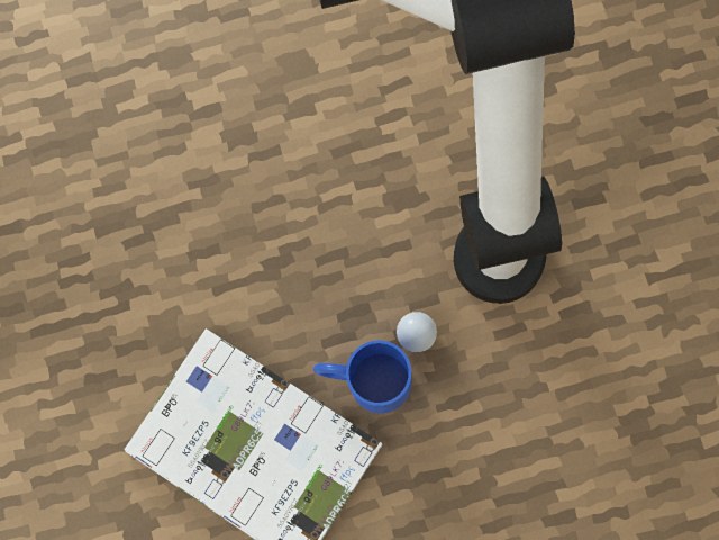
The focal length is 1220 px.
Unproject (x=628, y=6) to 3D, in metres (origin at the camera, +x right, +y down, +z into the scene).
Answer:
(0.305, -0.299, 1.381)

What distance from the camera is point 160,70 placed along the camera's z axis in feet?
4.56

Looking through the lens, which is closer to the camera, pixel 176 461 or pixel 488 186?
pixel 488 186

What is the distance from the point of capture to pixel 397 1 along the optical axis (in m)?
0.94

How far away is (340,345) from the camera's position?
4.318ft

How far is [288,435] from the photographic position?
4.193 feet

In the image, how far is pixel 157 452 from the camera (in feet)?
4.20

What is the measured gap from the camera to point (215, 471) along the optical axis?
1.27 meters

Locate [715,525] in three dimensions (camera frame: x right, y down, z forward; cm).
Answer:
(36.8, 26.5, 126.1)

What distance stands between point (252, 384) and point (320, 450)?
0.10 m

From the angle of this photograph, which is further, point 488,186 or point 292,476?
point 292,476

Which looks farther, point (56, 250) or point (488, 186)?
point (56, 250)

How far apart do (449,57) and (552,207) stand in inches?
12.49

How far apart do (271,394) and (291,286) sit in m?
0.12

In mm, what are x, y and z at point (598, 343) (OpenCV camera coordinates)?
(256, 79, 1304)

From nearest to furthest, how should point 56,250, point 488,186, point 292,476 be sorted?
point 488,186, point 292,476, point 56,250

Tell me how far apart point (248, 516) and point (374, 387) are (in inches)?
7.43

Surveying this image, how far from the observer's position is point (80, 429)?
131.0 cm

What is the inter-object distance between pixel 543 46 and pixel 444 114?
47.3 centimetres

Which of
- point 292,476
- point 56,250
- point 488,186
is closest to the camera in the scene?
point 488,186

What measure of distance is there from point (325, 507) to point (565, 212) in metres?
0.41

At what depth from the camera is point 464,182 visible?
1.35 m

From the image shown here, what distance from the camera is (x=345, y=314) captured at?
1323 millimetres
